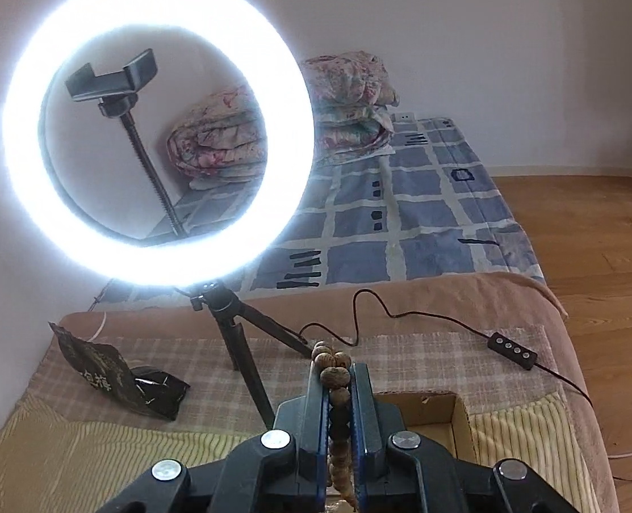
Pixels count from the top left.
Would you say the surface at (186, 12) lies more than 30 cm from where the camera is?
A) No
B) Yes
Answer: A) No
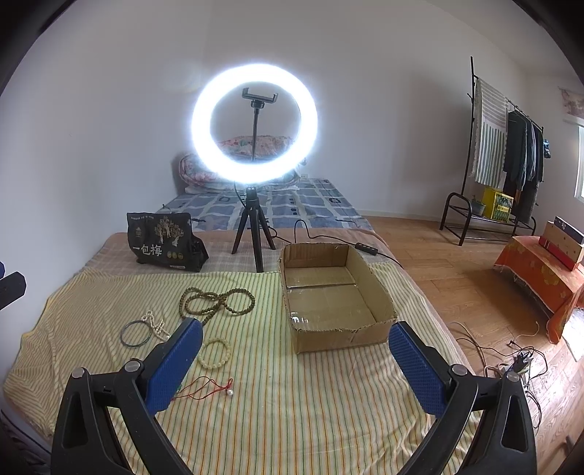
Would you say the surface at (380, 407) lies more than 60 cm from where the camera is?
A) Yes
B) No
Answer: B) No
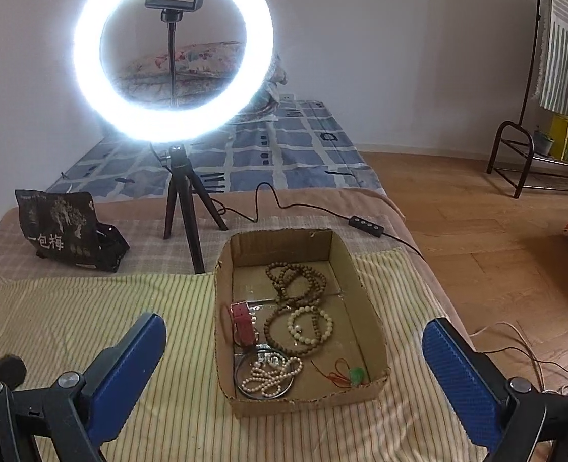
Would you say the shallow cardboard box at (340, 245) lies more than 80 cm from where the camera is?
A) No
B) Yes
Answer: A) No
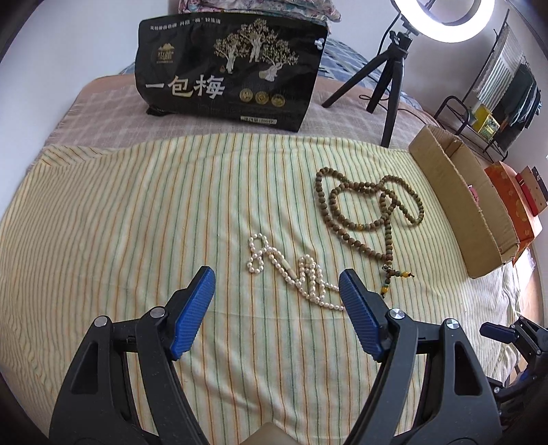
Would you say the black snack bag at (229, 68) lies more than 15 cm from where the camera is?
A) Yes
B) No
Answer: A) Yes
